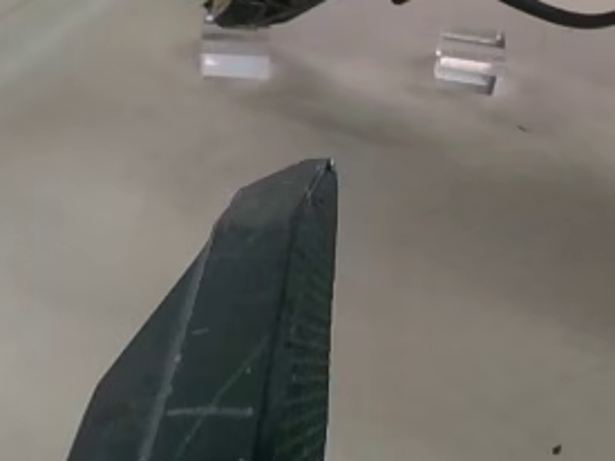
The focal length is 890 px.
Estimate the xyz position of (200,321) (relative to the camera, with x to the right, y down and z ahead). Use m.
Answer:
(-0.008, 0.007, 0.071)

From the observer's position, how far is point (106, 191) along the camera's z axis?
0.30 metres

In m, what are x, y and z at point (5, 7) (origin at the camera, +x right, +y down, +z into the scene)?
(-0.126, -0.093, 0.375)

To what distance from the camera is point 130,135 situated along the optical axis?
319 millimetres

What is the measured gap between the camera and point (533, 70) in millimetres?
365

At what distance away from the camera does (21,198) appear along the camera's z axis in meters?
0.29

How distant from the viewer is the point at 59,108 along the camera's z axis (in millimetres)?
328

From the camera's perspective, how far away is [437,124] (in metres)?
0.34

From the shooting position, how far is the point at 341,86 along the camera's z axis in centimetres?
34.9

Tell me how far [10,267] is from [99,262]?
25mm

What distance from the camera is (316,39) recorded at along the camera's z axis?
37.1 centimetres

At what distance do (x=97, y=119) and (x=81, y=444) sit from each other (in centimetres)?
27.0

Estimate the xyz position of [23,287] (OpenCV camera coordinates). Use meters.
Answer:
(-0.081, 0.016, 0.265)

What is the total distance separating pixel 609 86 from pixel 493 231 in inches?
4.38

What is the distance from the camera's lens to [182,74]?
34.7cm
